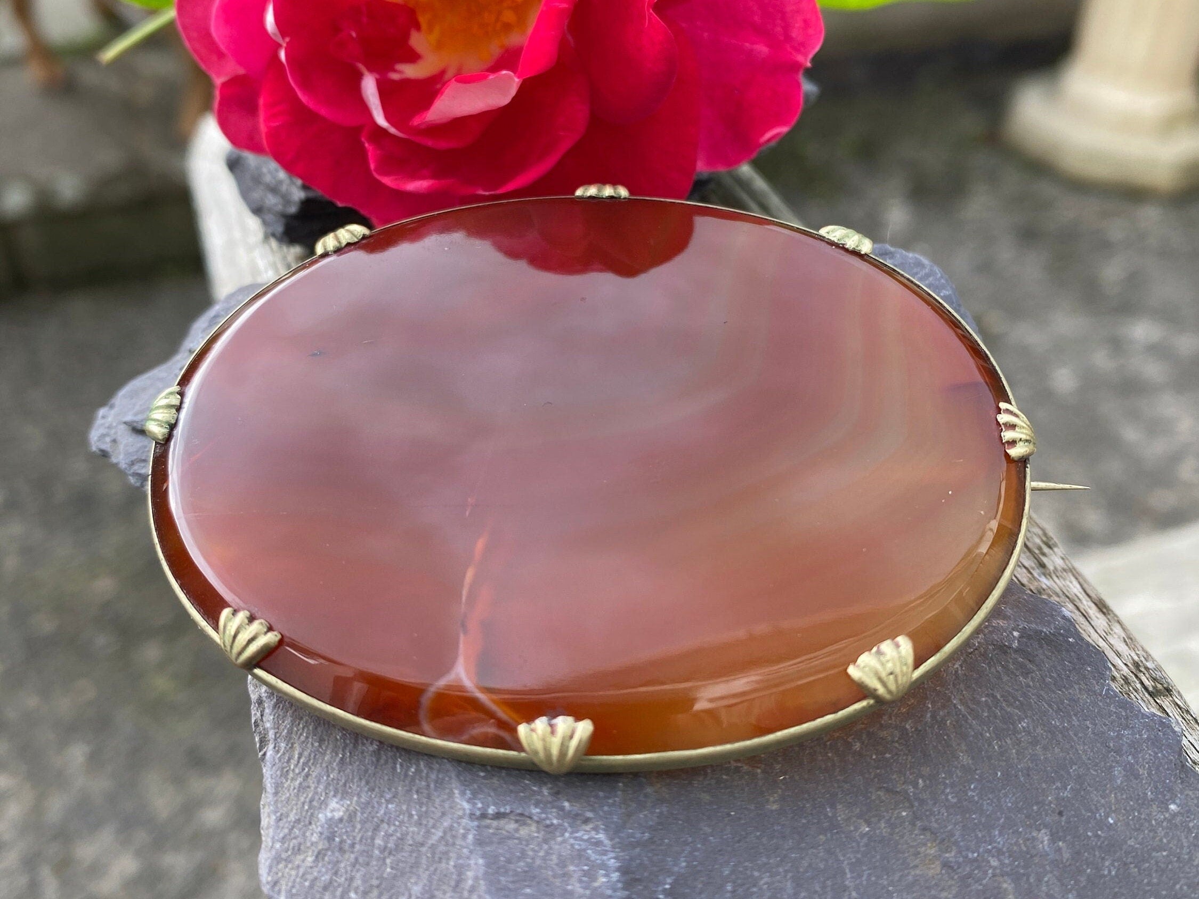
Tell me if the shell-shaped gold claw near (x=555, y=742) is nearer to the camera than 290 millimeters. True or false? true
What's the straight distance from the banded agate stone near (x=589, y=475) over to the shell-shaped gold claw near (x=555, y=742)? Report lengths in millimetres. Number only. 21
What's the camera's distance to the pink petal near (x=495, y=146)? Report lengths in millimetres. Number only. 146
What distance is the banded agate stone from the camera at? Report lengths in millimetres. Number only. 124
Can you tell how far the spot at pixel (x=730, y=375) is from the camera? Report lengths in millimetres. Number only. 129
